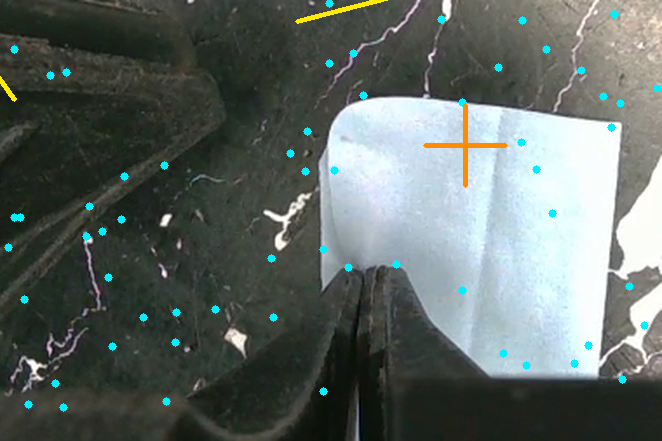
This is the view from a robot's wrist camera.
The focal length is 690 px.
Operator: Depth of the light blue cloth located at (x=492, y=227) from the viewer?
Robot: 150 millimetres.
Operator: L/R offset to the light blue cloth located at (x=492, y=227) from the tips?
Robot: 28 millimetres right.
